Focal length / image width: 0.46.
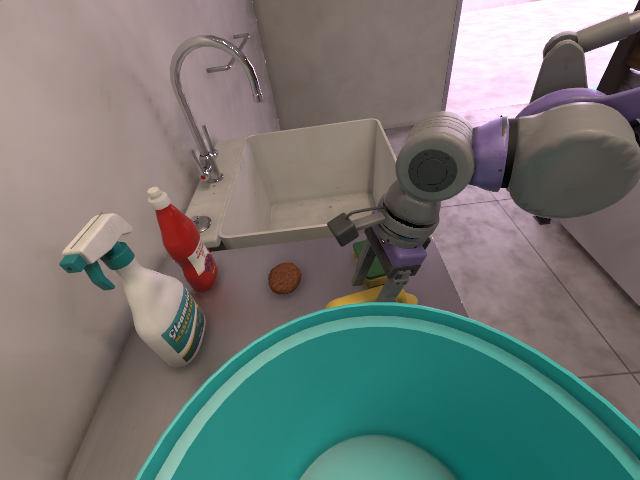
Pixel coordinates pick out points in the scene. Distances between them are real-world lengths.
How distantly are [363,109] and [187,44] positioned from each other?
2.34 metres

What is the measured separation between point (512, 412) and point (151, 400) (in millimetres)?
484

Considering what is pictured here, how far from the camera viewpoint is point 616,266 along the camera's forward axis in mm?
1410

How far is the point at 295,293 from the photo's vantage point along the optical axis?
22.90 inches

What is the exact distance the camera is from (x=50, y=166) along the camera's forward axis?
1.456 feet

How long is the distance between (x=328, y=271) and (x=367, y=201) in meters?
0.71

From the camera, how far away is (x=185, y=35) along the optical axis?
973 mm

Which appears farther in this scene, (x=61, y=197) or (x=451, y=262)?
(x=451, y=262)

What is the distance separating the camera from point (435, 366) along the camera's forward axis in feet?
0.88

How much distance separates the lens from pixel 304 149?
116.6 cm

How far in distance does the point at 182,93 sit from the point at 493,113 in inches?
118.78

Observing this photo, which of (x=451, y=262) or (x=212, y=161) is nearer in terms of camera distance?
(x=212, y=161)

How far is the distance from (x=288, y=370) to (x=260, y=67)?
7.971ft

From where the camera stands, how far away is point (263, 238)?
2.401 ft

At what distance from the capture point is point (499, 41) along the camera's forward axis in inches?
176.87

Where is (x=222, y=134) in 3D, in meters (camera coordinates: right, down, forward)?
(-0.388, -0.420, 1.214)

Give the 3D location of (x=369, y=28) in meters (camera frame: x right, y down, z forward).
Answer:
(0.383, -1.636, 2.358)

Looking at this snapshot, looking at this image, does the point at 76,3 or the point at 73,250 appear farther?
the point at 76,3

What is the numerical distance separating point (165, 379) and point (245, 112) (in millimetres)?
1459

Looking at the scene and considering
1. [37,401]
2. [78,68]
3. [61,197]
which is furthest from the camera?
[78,68]

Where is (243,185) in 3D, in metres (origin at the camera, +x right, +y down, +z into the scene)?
(-0.247, -0.176, 0.985)

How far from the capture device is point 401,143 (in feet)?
8.80

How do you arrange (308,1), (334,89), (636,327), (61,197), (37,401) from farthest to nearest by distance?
(334,89) > (308,1) > (636,327) > (61,197) > (37,401)
